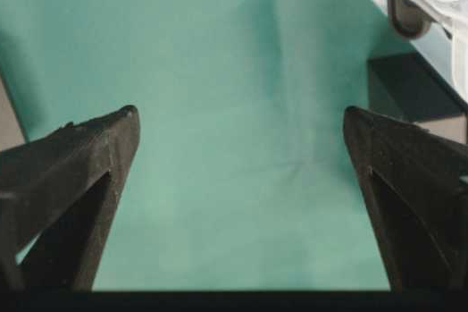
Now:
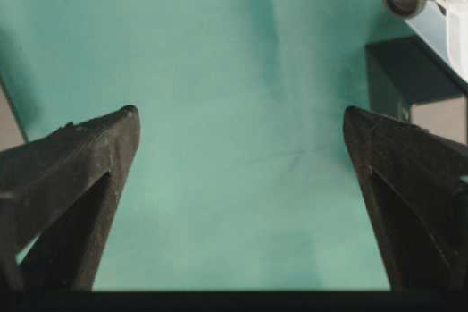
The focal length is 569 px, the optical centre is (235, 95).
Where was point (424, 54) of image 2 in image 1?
[425, 72]
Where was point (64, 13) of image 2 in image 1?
[71, 21]
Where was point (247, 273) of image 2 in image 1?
[243, 281]
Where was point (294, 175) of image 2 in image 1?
[292, 186]
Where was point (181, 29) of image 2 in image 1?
[186, 39]
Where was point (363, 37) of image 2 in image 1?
[365, 52]
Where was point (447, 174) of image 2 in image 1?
on the gripper
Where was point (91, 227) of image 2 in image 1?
on the gripper
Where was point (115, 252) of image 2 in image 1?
[113, 257]
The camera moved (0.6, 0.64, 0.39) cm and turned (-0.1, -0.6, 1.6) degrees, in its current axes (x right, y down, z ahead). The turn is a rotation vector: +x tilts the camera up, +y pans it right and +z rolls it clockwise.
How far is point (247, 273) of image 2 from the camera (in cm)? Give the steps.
Match in image 1: (243, 281)
Lens distortion: small
Without the rotation = (243, 281) rotated by (0.1, 0.6, -1.6) degrees = (254, 280)
Disparity in x = 254 - 247 = 7 px, too small to triangulate
Depth ~ 48.4 cm
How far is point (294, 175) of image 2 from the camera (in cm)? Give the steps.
Match in image 1: (292, 186)
Lens distortion: small
Without the rotation = (292, 186) rotated by (0.1, 0.6, -1.6) degrees = (301, 183)
Disparity in y = 183 - 175 = 8 px, too small to triangulate
Depth ~ 44.1 cm
